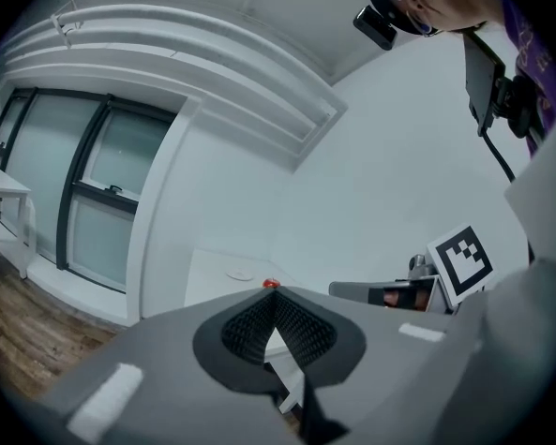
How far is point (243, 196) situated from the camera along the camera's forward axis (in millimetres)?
1057

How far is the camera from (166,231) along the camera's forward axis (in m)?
0.810

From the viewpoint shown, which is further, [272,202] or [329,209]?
[272,202]

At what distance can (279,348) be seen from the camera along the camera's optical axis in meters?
0.313

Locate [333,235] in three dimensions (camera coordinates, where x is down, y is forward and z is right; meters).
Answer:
(0.072, 0.743, 0.302)

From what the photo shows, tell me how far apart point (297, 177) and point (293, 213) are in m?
0.336

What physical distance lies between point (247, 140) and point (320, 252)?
39.24 inches

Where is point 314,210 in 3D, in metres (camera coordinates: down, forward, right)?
(-0.081, 0.915, 0.241)

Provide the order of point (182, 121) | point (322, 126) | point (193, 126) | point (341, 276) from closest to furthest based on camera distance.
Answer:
point (341, 276)
point (182, 121)
point (193, 126)
point (322, 126)

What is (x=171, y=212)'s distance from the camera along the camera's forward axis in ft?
2.685

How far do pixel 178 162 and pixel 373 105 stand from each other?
4.508 ft

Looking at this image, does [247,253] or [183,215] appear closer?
[183,215]

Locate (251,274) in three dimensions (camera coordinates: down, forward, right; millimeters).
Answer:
(294, 770, -149)

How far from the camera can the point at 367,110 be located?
707 millimetres

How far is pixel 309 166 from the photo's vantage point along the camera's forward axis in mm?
1092

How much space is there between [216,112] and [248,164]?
50.2 cm

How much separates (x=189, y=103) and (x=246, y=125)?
0.472 meters

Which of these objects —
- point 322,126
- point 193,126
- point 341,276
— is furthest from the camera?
point 322,126

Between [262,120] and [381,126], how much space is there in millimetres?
933

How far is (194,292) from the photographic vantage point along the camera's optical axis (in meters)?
0.420

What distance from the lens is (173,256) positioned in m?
0.839

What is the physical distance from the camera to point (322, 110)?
3.142 feet
